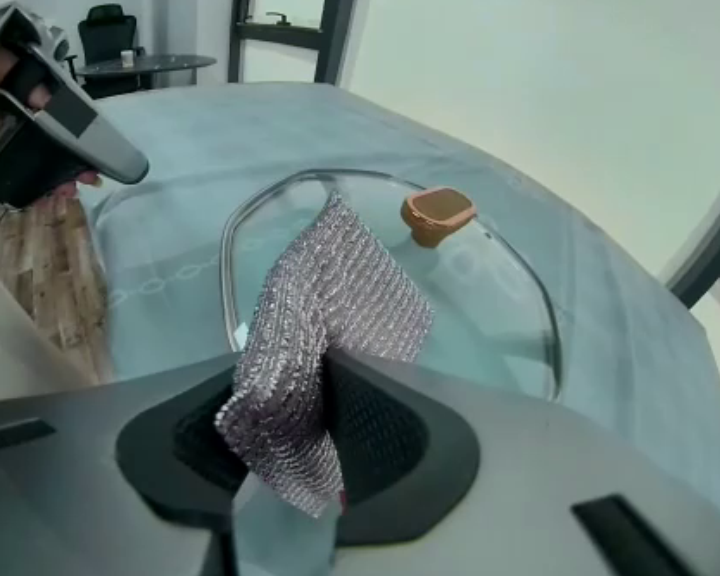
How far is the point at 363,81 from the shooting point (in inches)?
38.35

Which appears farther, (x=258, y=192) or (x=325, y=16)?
(x=325, y=16)

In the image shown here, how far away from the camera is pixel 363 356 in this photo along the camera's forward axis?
102 mm

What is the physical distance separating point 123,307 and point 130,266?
3.6cm

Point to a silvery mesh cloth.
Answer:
(327, 304)

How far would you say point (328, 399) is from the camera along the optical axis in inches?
4.06

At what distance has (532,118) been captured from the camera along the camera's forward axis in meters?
0.711

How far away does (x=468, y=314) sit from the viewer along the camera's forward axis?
219 millimetres

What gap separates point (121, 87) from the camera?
1048 mm

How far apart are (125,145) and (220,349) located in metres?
0.140

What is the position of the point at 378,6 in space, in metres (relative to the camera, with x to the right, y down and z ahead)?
(0.160, -1.158, 0.715)

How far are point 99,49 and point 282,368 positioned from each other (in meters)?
2.966

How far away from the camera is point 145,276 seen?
0.143 metres

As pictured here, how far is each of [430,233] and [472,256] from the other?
13.2 cm

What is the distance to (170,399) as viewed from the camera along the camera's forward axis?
6.1 centimetres

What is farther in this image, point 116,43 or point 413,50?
point 116,43

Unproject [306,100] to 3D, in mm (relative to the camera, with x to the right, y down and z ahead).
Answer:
(-114, -451, 514)

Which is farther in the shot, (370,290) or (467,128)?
(467,128)
